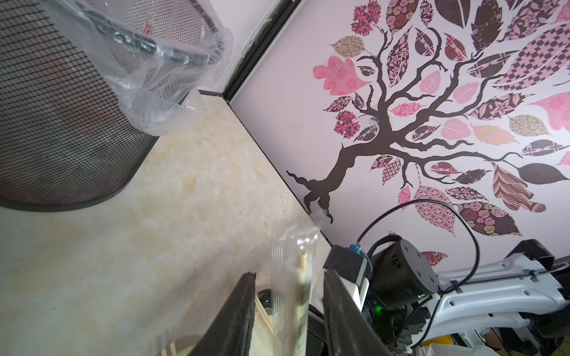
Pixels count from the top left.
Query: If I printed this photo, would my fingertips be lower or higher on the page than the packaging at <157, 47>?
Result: Lower.
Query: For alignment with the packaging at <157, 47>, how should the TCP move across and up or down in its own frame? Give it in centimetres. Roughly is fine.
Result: 10 cm to the left, 10 cm up.
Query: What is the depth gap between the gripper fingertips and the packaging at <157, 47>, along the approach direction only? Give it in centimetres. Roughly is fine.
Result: Approximately 11 cm.
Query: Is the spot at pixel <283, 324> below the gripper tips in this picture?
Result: Yes.
